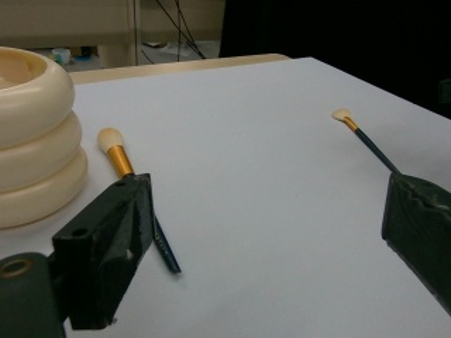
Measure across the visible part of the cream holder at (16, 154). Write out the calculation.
True size ≈ 12.9 cm
Edge pixels: (16, 49), (16, 224)
Size in the image = 224 - 49 = 175 px
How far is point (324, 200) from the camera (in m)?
0.298
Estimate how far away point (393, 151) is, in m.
0.396
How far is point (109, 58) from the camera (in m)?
1.896
